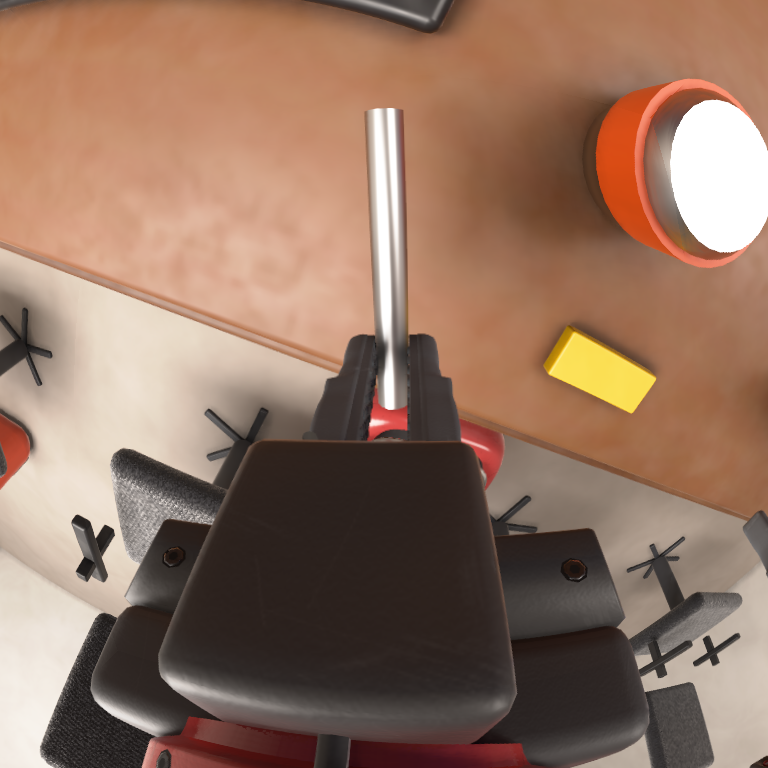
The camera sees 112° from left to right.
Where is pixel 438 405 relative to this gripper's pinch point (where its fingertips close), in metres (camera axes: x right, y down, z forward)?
(0.012, 0.020, -0.054)

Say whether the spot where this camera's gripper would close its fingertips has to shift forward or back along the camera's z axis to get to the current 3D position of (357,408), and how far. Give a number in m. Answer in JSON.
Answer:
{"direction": "back", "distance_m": 0.052}

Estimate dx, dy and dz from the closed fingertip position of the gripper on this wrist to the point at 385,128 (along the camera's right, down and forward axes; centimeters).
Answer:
(-0.3, -7.2, -5.4)

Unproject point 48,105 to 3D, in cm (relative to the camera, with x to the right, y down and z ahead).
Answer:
(-26.3, -21.8, 17.1)

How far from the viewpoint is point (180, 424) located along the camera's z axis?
129.6 cm

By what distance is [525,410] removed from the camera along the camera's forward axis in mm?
288

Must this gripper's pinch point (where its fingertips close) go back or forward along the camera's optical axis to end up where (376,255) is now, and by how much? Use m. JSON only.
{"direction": "back", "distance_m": 0.029}

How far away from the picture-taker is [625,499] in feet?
4.54

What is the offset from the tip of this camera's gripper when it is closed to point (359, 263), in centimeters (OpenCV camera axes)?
(-1.9, -6.2, 7.1)

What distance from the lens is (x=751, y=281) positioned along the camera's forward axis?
0.21 m

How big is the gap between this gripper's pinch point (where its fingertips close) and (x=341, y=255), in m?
0.10

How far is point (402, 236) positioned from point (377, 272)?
0.054 ft

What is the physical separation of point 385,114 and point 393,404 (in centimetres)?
11.5

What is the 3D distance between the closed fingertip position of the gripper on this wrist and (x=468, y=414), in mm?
160

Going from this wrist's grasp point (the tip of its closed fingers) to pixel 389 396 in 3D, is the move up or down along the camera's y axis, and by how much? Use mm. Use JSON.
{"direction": "down", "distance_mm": 19}

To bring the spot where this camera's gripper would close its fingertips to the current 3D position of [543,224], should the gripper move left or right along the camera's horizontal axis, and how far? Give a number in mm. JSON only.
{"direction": "right", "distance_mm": 96}

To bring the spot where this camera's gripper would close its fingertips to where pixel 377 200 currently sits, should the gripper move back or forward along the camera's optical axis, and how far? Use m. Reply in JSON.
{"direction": "back", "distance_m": 0.040}

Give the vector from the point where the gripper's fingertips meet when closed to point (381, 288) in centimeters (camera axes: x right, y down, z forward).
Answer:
(-0.5, -2.2, -2.4)

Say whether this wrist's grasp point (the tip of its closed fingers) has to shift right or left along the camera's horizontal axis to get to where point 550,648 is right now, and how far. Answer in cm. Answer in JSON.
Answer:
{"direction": "right", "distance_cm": 1.9}
